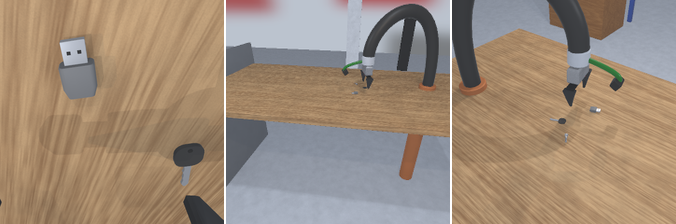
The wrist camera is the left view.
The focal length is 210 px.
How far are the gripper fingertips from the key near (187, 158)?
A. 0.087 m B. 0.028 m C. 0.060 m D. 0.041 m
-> A
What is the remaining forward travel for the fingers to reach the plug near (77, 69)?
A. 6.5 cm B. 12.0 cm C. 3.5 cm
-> C
